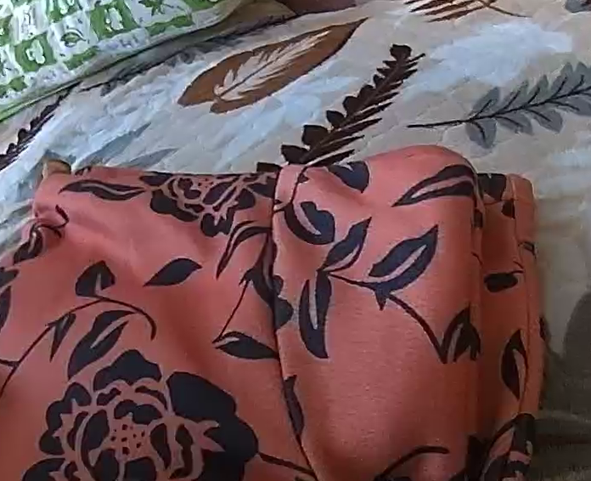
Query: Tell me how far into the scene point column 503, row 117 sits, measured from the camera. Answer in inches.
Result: 10.7in.
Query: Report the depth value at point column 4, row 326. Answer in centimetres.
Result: 18.6cm.
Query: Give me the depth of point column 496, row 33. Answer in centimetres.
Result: 34.9cm.
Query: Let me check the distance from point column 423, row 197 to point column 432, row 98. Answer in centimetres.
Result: 16.4cm.
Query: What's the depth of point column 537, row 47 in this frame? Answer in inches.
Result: 12.6in.
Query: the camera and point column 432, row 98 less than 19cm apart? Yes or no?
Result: No.
